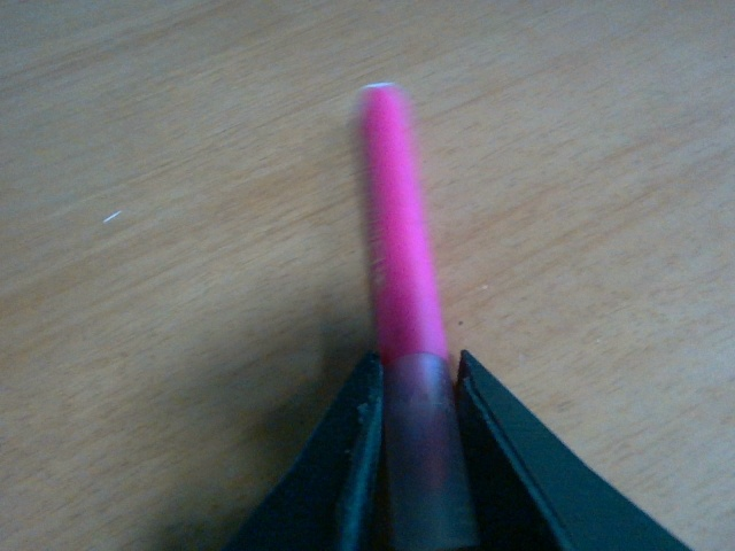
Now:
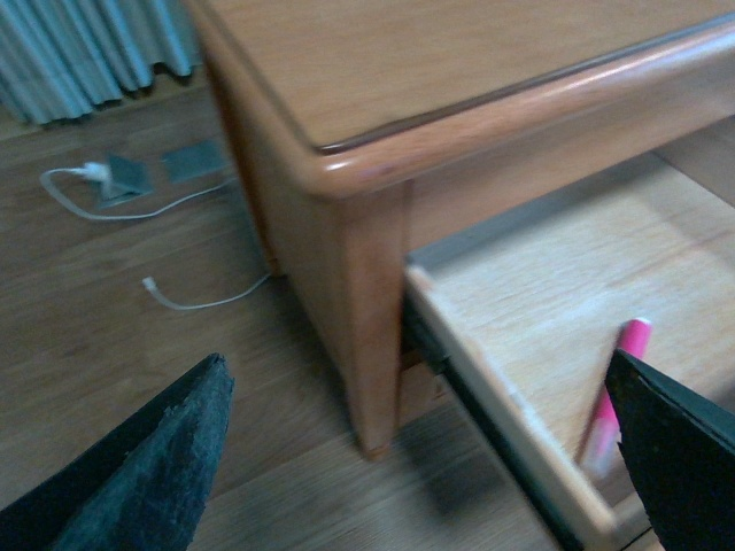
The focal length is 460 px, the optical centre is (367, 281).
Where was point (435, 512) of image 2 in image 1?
out of view
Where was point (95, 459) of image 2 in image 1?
on the gripper
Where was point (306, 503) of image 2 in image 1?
out of view
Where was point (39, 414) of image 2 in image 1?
out of view
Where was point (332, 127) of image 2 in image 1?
out of view
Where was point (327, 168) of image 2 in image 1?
out of view
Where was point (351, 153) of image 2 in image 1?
out of view
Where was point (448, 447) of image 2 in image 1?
out of view
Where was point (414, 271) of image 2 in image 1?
out of view
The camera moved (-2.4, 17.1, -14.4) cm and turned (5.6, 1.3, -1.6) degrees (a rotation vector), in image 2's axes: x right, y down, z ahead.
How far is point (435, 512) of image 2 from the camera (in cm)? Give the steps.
Match in image 1: out of view, so can't triangulate
Estimated depth ≈ 57.9 cm
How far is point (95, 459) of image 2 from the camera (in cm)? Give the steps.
Match in image 1: it moves with the camera, so can't triangulate
Estimated depth ≈ 6.8 cm
